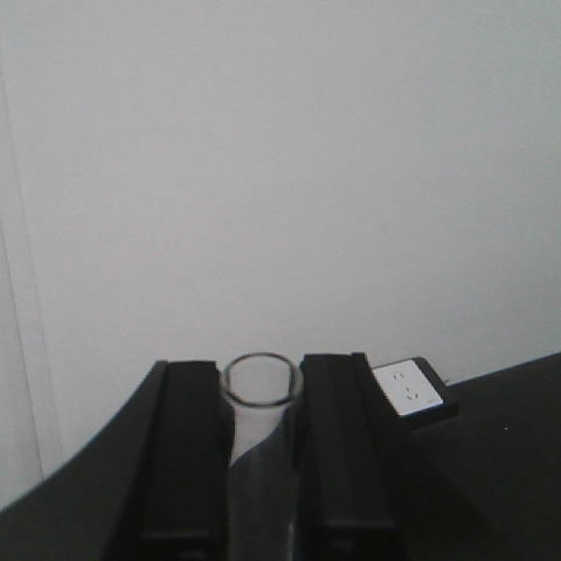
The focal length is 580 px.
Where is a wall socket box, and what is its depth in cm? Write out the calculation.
Location: (414, 388)
Edge pixels: (397, 362), (435, 421)
Size in pixels = sqrt((435 - 397)^2 + (421 - 362)^2) = 70 px
True size: about 10.2 cm
Distance from the camera = focal length * true size / size in pixels = 580 * 10.2 / 70 = 84.5 cm
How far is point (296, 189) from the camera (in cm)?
80.9
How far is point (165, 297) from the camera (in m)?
0.751
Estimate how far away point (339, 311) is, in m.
0.869
